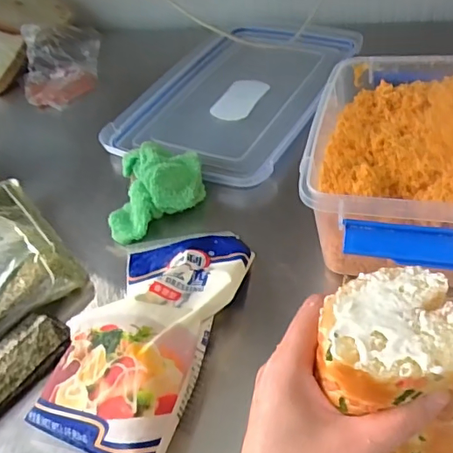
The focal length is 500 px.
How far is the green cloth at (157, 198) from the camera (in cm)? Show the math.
Edges: (143, 143), (142, 239)
Real span ≈ 10.8 cm
Span in pixels = √((143 - 142)² + (239 - 143)²) = 96 px
Distance = focal length × real span / span in pixels = 500 × 10.8 / 96 = 56.2 cm
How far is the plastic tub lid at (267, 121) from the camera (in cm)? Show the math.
Edges: (100, 141), (362, 37)
Real span ≈ 39.5 cm
Span in pixels = √((362 - 100)² + (141 - 37)²) = 282 px
Distance = focal length × real span / span in pixels = 500 × 39.5 / 282 = 70.0 cm
